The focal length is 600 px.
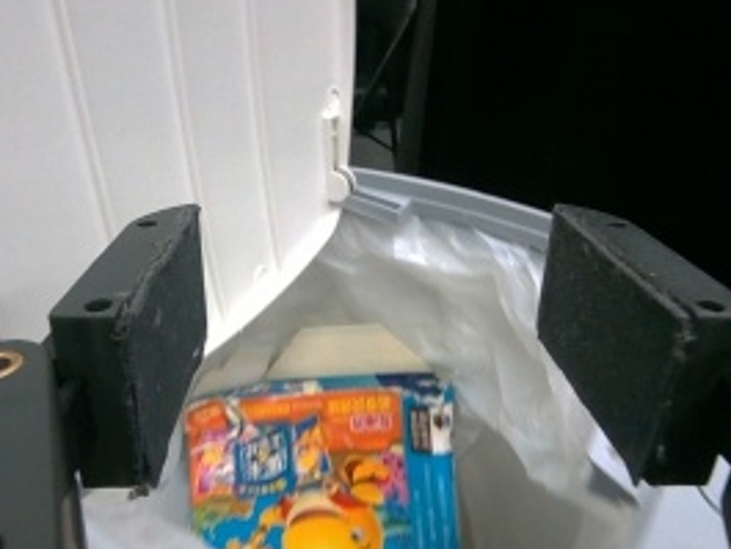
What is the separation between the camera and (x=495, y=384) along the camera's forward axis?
0.821 feet

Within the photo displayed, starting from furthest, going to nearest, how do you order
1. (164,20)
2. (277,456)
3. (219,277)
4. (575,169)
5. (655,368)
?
(575,169), (277,456), (219,277), (164,20), (655,368)

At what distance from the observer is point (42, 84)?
126 millimetres

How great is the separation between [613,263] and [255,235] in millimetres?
140

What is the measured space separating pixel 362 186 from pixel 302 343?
0.077 meters

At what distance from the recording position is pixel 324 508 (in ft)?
0.832

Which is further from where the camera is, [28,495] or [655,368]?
[655,368]

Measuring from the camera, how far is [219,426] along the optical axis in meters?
0.250

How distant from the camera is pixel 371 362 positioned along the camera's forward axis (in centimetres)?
26.8

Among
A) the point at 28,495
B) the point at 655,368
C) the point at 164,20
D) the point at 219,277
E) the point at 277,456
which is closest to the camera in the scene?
the point at 28,495

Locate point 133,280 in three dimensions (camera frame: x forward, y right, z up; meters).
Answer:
(0.079, -0.031, -0.001)

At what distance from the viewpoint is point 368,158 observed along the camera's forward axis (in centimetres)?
229.6

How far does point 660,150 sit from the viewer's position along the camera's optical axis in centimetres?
117.3

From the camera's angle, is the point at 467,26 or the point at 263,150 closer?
the point at 263,150

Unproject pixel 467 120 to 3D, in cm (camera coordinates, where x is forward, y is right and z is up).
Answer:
(155.3, 26.1, 39.9)

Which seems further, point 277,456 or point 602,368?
point 277,456

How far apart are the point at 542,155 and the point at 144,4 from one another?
1372mm

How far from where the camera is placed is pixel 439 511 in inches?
9.97

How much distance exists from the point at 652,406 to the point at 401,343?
0.188 m

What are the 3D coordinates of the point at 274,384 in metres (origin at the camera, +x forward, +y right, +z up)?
(0.262, -0.040, -0.048)

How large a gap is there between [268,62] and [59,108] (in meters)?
0.077

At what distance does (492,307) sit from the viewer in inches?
9.26

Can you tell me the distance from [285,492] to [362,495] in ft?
0.107
